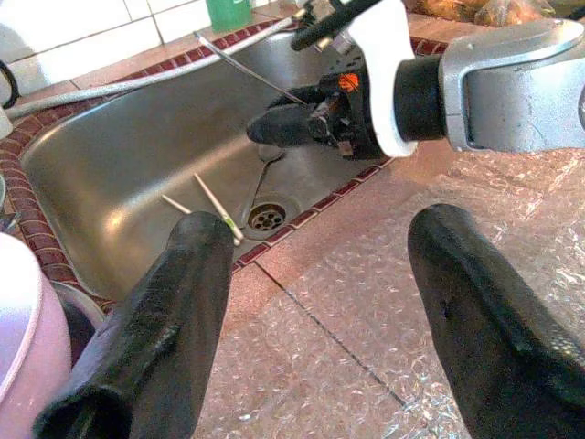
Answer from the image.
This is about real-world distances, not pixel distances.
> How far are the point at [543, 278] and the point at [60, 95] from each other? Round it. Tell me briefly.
Somewhere around 47 centimetres.
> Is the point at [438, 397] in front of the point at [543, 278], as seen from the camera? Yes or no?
yes
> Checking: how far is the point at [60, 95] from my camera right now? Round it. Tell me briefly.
40 centimetres, roughly.
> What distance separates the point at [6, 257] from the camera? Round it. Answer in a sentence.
The point at [6, 257] sits about 16 centimetres away.
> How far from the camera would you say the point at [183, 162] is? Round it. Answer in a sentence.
It's 52 centimetres away.
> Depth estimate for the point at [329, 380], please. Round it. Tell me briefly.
Depth: 16 centimetres.
